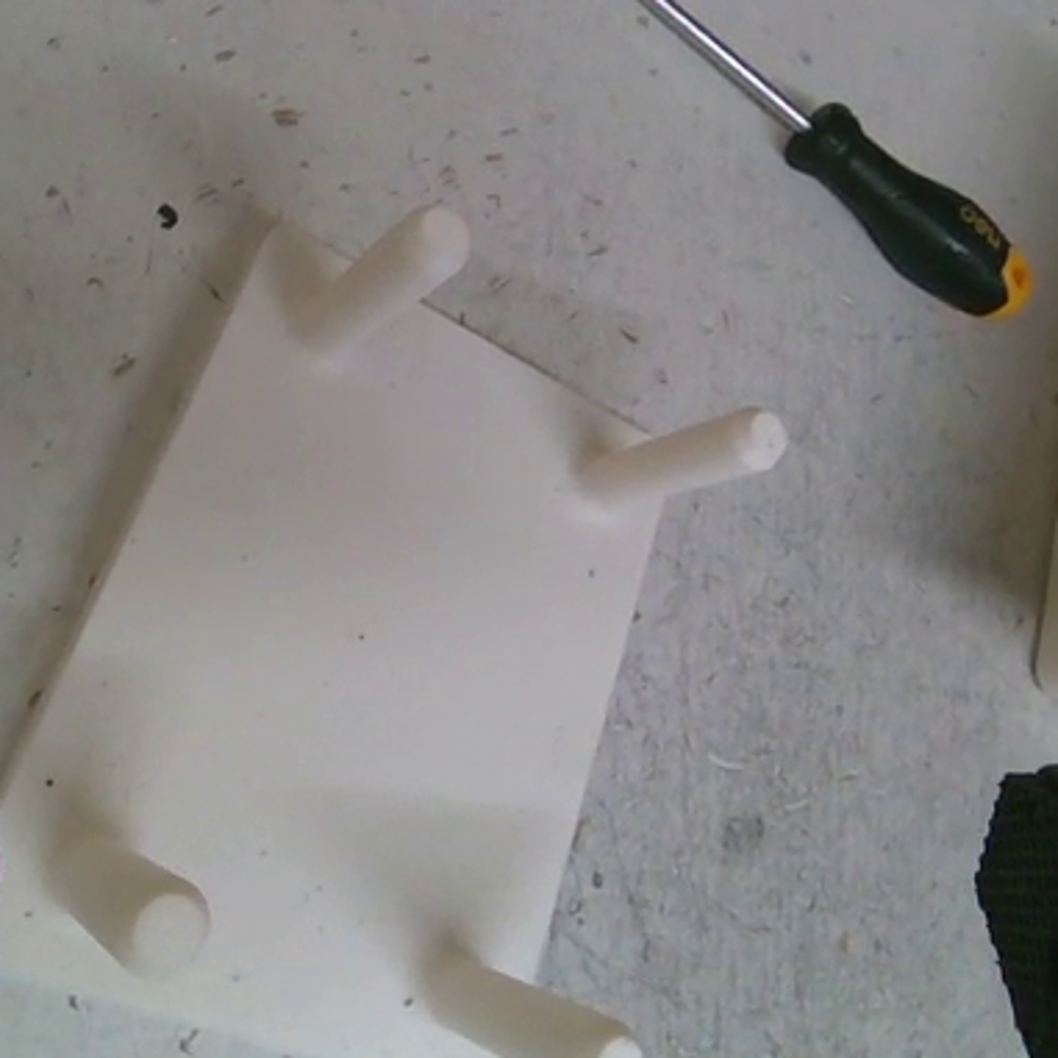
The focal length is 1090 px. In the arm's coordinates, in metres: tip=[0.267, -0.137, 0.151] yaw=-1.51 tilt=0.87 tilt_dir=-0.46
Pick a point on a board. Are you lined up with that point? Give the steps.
Board: at (362, 656)
Spot straight below the gripper: (144, 787)
Error right in the image ≈ 0.044 m
Error up in the image ≈ 0.027 m
Image right, in the arm's axes = (cos(yaw), sin(yaw)) = (cos(-1.51), sin(-1.51)) = (0.061, -0.998)
Image up, in the arm's axes = (-sin(yaw), cos(yaw)) = (0.998, 0.061)
Move = error right * image right + error up * image up = 0.044 * (0.061, -0.998) + 0.027 * (0.998, 0.061) = (0.030, -0.042) m
New position = tip + move = (0.267, -0.137) + (0.030, -0.042) = (0.297, -0.179) m
Length of the move = sqrt(0.030^2 + (-0.042)^2) = 0.052 m
Lined up (within 0.02 m)? 0.052 >= 0.02, so no
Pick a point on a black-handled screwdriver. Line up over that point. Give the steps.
Black-handled screwdriver: at (809, 126)
Spot straight below the gripper: (144, 787)
Error right in the image ≈ 0.190 m
Error up in the image ≈ 0.200 m
Image right, in the arm's axes = (cos(yaw), sin(yaw)) = (cos(-1.51), sin(-1.51)) = (0.061, -0.998)
Image up, in the arm's axes = (-sin(yaw), cos(yaw)) = (0.998, 0.061)
Move = error right * image right + error up * image up = 0.190 * (0.061, -0.998) + 0.200 * (0.998, 0.061) = (0.211, -0.177) m
New position = tip + move = (0.267, -0.137) + (0.211, -0.177) = (0.478, -0.314) m
Length of the move = sqrt(0.211^2 + (-0.177)^2) = 0.275 m
Lined up before moving (within 0.02 m)? 0.275 >= 0.02, so no
